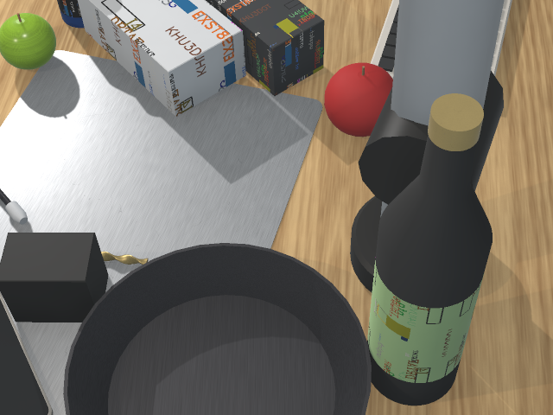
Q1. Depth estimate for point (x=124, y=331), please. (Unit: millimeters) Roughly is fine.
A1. 762 mm.

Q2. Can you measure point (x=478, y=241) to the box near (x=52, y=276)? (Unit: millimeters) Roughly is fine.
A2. 352 mm.

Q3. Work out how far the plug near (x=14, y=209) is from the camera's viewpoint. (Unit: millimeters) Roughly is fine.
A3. 847 mm.

